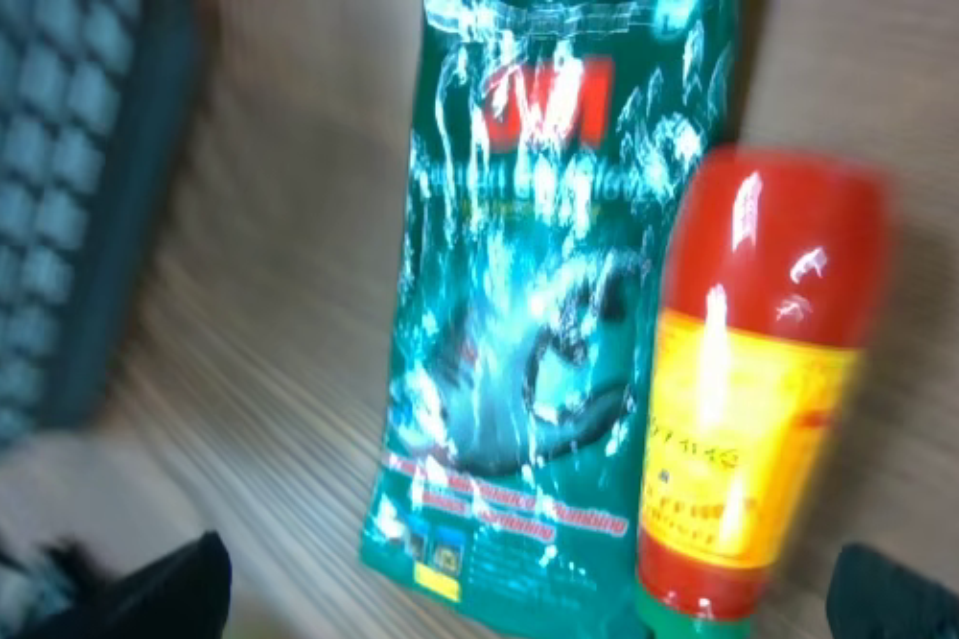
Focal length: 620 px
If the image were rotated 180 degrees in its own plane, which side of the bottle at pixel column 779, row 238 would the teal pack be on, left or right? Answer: right
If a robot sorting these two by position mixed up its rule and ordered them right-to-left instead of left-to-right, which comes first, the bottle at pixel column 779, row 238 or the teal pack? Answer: the bottle
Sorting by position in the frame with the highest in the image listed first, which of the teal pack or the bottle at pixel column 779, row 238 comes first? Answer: the teal pack
